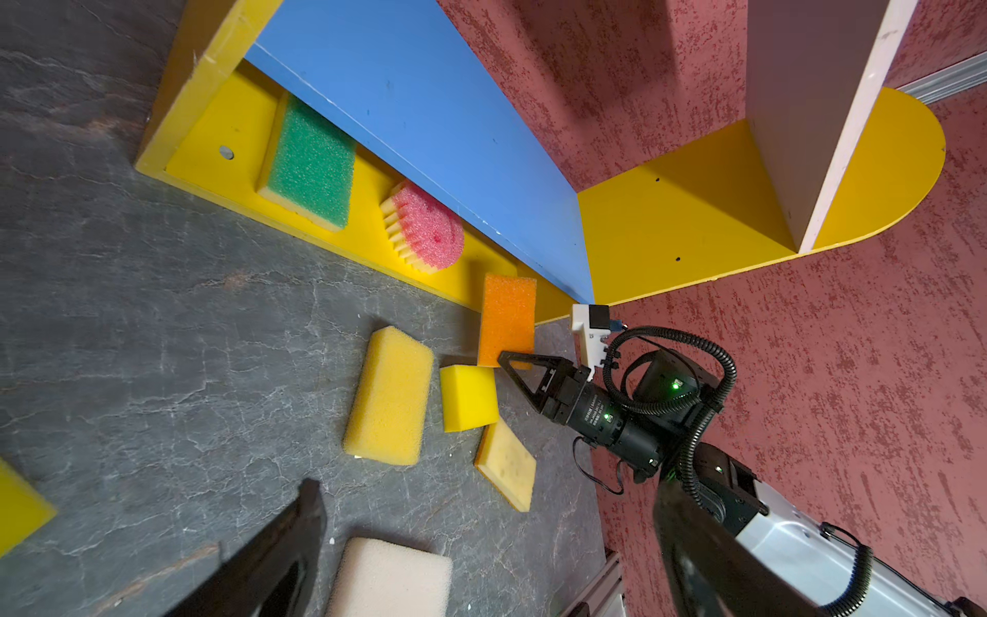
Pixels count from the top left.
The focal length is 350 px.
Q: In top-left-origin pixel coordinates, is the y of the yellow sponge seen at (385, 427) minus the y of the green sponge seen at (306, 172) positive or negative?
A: positive
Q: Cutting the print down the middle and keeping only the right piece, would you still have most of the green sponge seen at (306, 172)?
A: no
